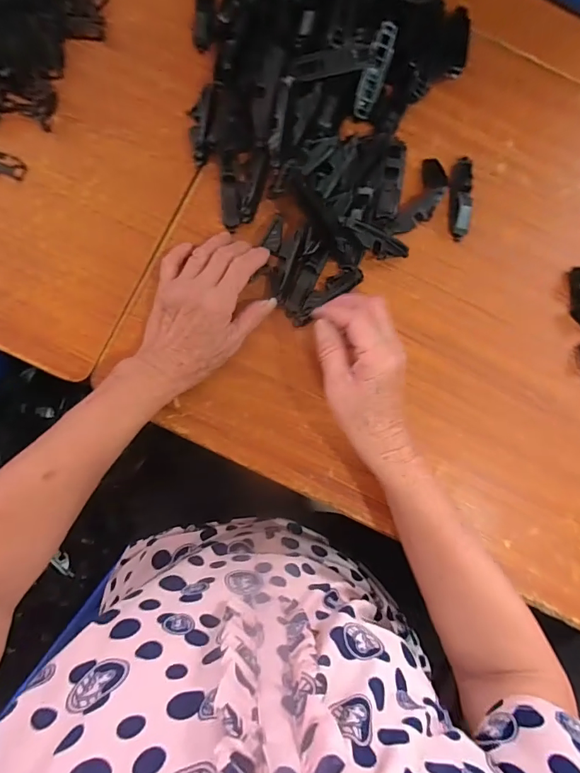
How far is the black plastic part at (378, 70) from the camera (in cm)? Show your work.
Opposite edges: (391, 21), (359, 120)
Actual size ≈ 9.7 cm
Apparent size = sqrt((391 - 359)^2 + (120 - 21)^2) = 104 px
Focal length ≈ 430 px
Depth = focal length * actual size / apparent size = 430 * 9.7 / 104 = 40.1 cm
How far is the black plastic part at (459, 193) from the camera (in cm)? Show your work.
Opposite edges: (460, 157), (460, 240)
Actual size ≈ 8.1 cm
Apparent size = 240 - 157 = 83 px
Depth = focal length * actual size / apparent size = 430 * 8.1 / 83 = 42.0 cm
